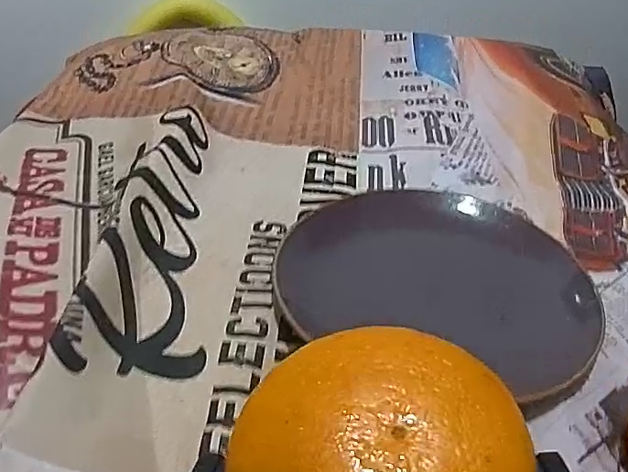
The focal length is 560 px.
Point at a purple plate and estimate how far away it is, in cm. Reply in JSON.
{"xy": [455, 268], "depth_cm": 35.1}
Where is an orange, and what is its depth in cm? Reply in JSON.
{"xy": [379, 466], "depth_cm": 9.3}
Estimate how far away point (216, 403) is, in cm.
25.7
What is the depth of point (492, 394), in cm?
11.0
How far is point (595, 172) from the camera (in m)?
0.490
